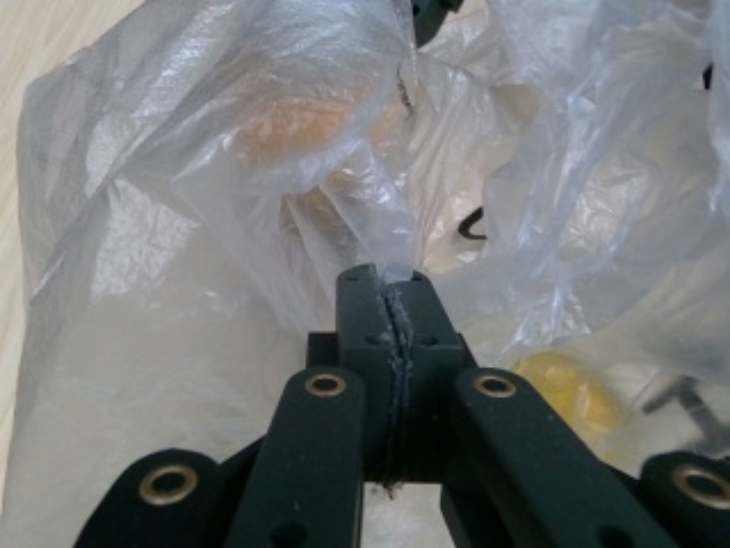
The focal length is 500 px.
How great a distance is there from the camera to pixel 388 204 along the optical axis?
14.5 centimetres

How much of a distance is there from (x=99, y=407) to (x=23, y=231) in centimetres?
11.9

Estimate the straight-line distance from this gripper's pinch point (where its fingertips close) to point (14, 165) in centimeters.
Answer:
28.0

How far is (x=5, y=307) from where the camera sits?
0.25m

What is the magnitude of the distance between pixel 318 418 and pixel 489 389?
28 millimetres

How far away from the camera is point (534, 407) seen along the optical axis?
7.0cm

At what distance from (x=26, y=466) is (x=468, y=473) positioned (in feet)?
0.75

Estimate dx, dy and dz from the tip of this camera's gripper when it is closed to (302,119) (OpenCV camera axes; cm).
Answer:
(-2.4, -6.1, 5.6)

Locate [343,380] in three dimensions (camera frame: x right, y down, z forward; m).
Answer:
(-0.003, 0.016, 0.075)

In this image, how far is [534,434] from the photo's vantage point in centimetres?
6.4

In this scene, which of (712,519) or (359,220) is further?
(359,220)

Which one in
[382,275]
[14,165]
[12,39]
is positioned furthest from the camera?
[12,39]

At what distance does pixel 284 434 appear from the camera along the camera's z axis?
6.3 centimetres

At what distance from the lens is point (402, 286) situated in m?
0.11

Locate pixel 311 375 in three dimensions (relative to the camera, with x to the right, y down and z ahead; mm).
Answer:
(-8, 16, 76)

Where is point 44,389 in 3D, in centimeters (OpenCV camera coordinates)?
(-14.4, 5.2, 21.2)

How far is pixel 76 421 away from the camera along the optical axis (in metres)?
0.21

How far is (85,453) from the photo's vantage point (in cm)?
20.8

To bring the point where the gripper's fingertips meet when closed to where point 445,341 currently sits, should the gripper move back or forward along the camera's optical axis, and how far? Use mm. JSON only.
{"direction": "back", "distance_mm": 29}

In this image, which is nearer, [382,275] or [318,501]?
[318,501]

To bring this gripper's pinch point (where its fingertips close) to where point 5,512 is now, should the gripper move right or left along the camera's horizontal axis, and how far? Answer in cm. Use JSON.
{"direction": "left", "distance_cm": 16.4}

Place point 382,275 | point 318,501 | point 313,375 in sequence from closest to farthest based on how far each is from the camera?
point 318,501
point 313,375
point 382,275

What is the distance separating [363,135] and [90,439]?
0.568 ft

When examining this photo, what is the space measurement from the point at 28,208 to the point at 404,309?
0.25 meters

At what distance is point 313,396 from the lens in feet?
0.23

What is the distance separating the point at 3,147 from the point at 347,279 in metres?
0.29

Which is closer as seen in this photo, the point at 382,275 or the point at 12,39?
the point at 382,275
